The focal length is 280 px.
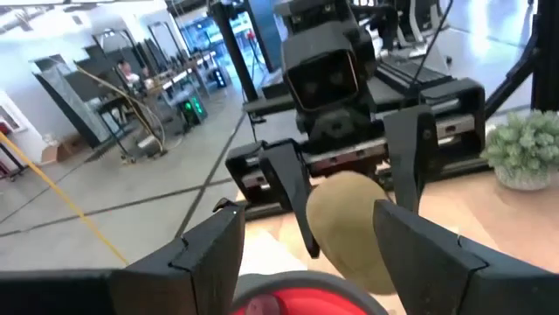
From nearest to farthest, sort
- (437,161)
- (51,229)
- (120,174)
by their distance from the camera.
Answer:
1. (437,161)
2. (51,229)
3. (120,174)

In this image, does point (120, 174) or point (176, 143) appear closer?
point (120, 174)

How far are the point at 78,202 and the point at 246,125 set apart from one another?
8.123ft

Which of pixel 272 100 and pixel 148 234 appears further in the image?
pixel 148 234

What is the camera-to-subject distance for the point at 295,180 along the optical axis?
0.612 ft

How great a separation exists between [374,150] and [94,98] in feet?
15.964

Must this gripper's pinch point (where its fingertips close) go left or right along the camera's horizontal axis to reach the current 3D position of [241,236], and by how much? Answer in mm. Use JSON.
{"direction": "left", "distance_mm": 24}

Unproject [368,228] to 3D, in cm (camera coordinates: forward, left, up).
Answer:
(13.9, -4.2, -3.4)

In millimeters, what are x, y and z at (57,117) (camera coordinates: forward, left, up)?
(5269, 4234, 802)

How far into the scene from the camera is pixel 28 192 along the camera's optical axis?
15.758ft

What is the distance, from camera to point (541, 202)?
50.6 centimetres

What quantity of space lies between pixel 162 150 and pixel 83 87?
137.8cm

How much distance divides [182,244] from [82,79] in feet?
16.099

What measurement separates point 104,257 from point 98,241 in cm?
35.9

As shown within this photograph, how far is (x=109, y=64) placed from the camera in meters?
4.022

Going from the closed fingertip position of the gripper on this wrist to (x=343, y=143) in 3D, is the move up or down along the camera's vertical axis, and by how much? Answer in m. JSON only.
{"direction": "up", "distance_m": 0.032}

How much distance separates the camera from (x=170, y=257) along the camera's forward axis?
63 mm

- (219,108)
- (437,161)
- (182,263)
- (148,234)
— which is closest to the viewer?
(182,263)

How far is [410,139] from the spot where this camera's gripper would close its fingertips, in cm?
9.5

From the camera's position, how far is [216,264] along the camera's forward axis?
2.90 inches

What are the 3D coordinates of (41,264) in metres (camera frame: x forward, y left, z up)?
(2.685, 2.308, -1.001)

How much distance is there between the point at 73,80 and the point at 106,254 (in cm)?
278.3

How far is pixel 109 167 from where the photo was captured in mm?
4538

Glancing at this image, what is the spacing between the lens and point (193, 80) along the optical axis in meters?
5.263

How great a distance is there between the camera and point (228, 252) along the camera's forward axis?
0.083 m

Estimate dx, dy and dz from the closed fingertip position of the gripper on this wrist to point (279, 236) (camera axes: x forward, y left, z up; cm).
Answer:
(55.3, 1.6, -16.0)

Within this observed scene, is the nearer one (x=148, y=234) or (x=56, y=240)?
(x=148, y=234)
